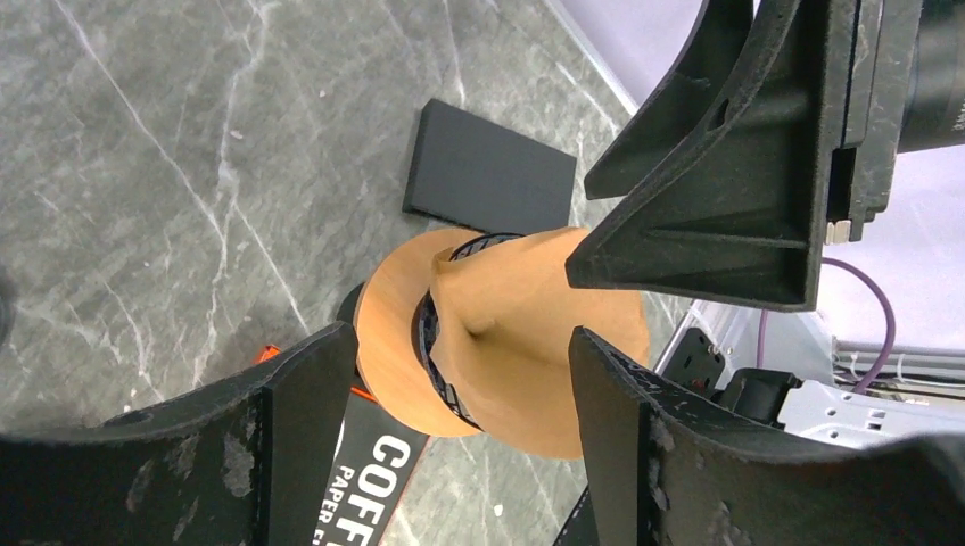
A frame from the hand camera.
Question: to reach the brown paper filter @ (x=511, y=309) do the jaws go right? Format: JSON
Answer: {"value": true}

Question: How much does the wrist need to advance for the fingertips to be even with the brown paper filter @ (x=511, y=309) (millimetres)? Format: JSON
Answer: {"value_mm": 45}

